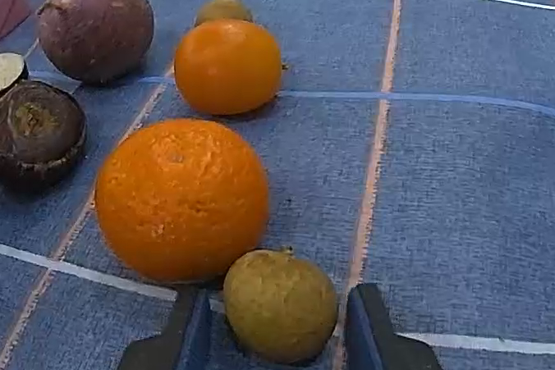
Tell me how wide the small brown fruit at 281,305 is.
27 millimetres
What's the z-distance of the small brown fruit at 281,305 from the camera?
105 millimetres
